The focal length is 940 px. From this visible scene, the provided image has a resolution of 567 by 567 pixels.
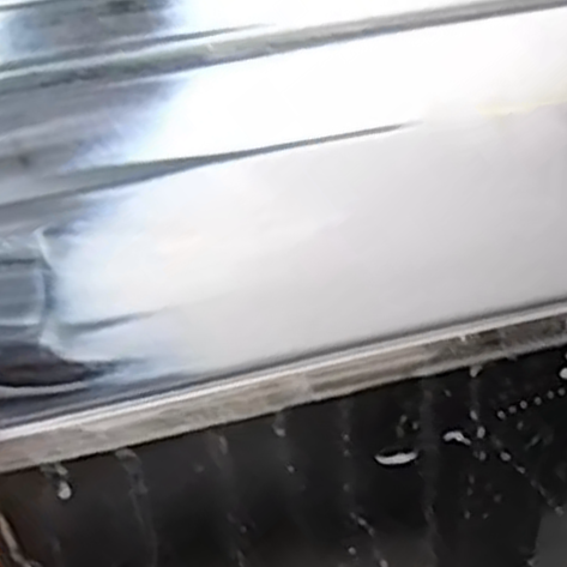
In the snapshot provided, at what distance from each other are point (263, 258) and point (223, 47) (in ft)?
0.279

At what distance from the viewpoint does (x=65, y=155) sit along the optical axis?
0.353m

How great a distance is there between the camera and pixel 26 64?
370mm

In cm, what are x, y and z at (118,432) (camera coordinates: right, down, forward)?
(-6.5, 5.8, 39.3)

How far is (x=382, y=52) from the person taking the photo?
0.370m

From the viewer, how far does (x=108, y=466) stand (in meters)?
0.410

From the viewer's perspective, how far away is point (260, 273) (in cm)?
36.5

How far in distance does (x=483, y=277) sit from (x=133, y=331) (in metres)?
0.137

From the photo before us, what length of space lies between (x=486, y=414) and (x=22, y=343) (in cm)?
19.8

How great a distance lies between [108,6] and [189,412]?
0.165 metres

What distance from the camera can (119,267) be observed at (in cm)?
36.0

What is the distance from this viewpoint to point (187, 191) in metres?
0.357

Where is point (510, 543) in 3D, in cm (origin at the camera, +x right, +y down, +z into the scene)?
(11.4, 13.0, 48.0)

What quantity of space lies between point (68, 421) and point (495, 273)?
177 millimetres

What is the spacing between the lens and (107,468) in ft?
1.346

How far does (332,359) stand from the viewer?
383mm

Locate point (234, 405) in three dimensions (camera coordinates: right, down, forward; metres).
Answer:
(-0.019, 0.048, 0.391)

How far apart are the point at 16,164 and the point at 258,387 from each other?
0.126m
